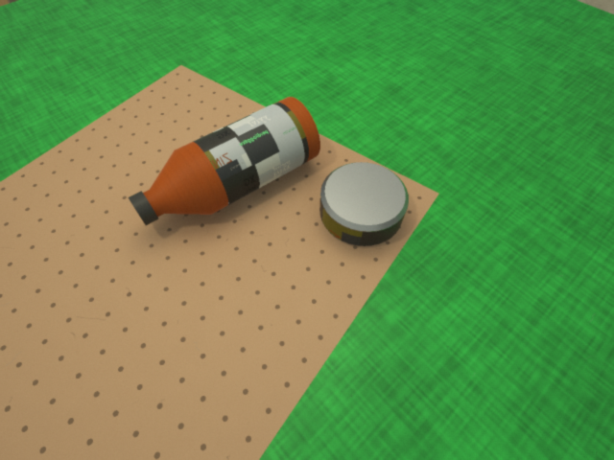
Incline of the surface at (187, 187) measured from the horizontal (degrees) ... 52
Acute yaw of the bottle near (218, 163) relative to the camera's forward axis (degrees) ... 53
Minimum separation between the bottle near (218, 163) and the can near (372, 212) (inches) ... 1.2
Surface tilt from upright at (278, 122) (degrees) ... 73
